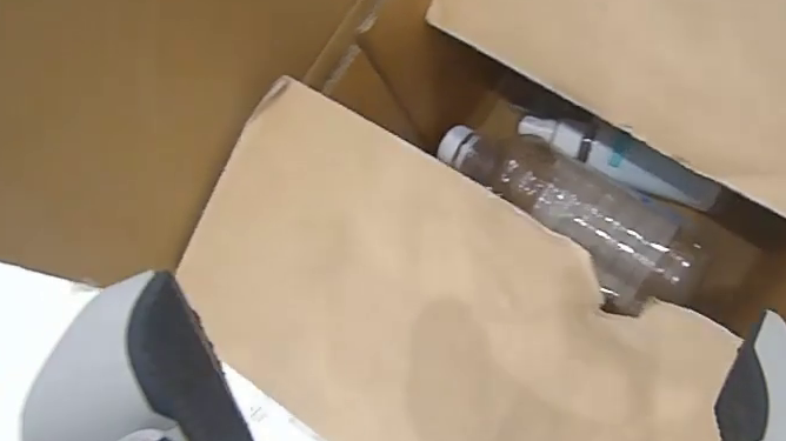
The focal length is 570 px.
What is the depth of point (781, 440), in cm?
9.5
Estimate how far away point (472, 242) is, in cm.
22.7
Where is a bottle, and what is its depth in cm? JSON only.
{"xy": [639, 244], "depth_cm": 33.1}
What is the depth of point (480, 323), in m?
0.221
